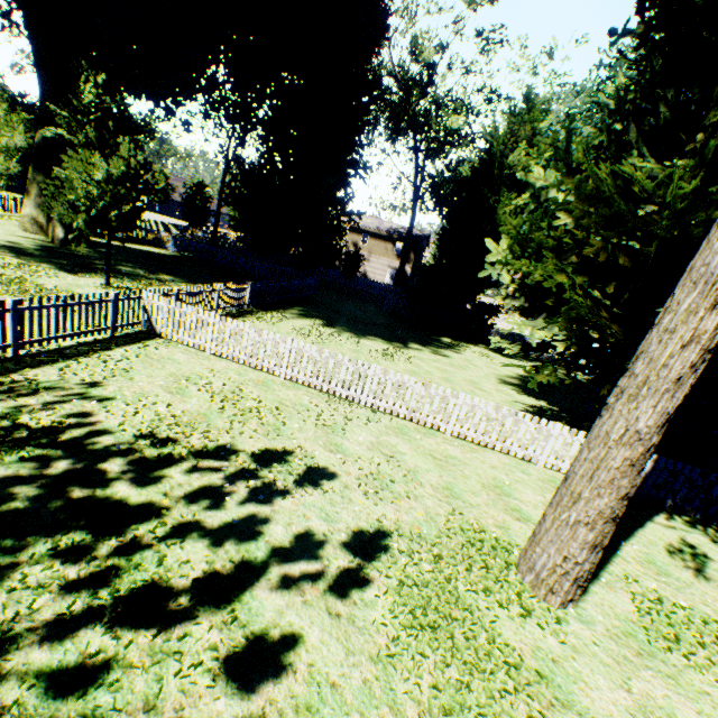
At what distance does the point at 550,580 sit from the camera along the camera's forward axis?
209 inches

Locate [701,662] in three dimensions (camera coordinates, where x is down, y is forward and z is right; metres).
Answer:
(4.21, 4.98, 4.76)

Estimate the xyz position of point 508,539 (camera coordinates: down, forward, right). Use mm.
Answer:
(3272, 6523, 2721)

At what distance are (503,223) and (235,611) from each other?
76.9 feet

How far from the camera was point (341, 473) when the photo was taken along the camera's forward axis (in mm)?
7074

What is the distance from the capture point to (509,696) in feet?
13.2

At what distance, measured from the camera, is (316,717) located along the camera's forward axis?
3.40 meters

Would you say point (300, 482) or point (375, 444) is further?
point (375, 444)

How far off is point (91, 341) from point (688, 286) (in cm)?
1252

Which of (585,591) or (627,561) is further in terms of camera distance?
(627,561)

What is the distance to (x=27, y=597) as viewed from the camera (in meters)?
3.73

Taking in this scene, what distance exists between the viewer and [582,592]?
5.75 meters

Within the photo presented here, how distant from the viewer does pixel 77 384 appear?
7.68 meters

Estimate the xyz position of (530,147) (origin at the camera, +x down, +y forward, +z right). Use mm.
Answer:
(-13033, 22125, 10544)

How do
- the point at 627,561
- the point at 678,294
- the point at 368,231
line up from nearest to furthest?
the point at 678,294, the point at 627,561, the point at 368,231

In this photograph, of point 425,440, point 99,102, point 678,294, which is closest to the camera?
point 678,294

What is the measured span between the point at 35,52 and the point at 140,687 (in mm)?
28645

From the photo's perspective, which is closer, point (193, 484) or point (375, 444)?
point (193, 484)

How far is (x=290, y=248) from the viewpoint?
27938 millimetres

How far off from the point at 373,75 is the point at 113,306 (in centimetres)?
3600

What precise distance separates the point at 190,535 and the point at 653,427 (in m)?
6.25

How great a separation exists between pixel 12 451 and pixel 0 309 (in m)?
3.97

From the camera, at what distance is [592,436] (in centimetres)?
504
